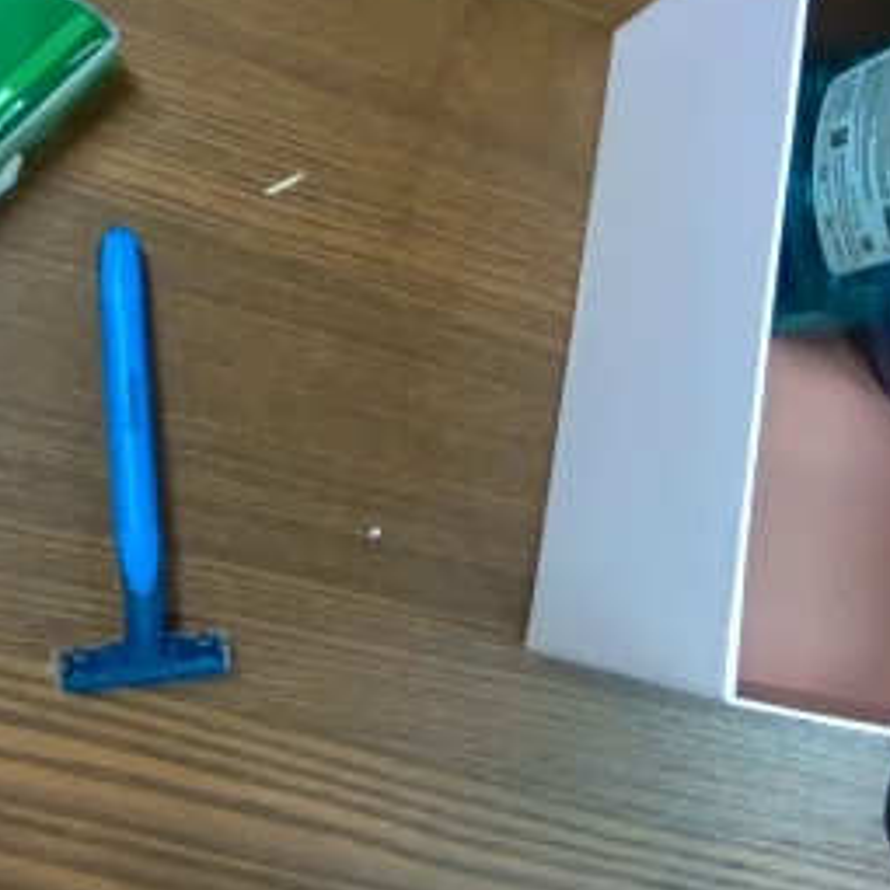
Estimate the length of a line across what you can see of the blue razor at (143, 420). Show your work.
Real size ≈ 10.4 cm
Edge pixels: (143, 267), (143, 685)
Size in the image = 685 − 267 = 418 px
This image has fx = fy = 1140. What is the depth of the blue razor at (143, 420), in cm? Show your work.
Depth = focal length × real size / size in the image = 1140 × 10.4 / 418 = 28.4 cm
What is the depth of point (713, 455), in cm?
24.8
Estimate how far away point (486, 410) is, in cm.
32.1
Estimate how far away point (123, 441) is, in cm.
27.7
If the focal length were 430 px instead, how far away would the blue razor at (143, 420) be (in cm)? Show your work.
Depth = focal length × real size / size in the image = 430 × 10.4 / 418 = 10.7 cm
